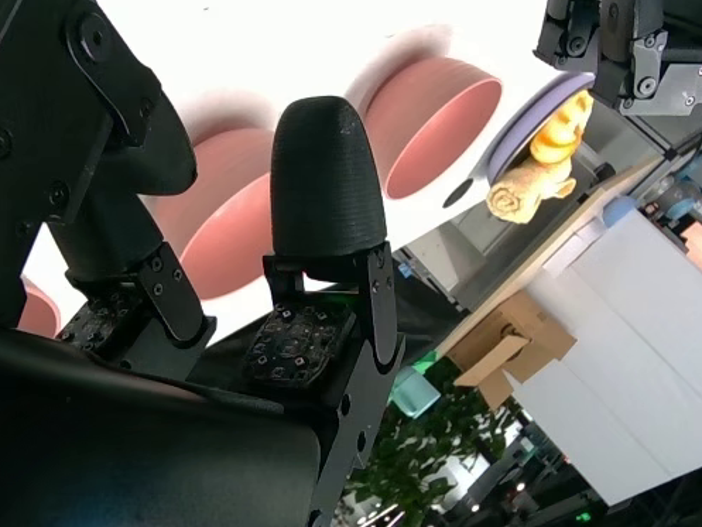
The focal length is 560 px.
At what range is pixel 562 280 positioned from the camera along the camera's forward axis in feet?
7.38

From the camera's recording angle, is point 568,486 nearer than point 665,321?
No

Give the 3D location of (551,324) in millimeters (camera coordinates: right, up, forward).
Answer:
(801, -244, 2238)

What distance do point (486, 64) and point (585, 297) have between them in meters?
1.89

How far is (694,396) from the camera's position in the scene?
2.08 metres

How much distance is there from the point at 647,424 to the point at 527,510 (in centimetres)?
280.5

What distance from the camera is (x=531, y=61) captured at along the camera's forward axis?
603mm

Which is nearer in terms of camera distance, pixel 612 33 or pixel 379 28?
pixel 612 33

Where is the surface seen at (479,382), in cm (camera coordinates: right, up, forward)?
(52.0, -48.2, 225.0)

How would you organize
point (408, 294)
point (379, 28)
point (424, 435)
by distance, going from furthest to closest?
point (424, 435) → point (408, 294) → point (379, 28)

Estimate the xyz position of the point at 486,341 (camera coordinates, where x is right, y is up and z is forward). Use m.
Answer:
(0.545, -0.314, 2.247)

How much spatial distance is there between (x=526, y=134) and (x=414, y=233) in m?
0.21

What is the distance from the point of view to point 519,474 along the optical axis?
15.129ft

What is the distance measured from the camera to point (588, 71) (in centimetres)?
30.6

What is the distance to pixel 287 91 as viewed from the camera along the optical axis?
340 mm

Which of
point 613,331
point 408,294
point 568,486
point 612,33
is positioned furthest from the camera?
point 568,486

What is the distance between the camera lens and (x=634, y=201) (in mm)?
2102

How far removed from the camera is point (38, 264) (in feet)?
0.97

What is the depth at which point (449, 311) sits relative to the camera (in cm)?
136.1

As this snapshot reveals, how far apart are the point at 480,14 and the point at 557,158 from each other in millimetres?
345

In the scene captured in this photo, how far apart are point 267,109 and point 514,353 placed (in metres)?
2.03

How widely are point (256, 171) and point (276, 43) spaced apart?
0.07 meters

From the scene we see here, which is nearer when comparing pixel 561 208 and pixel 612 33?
pixel 612 33
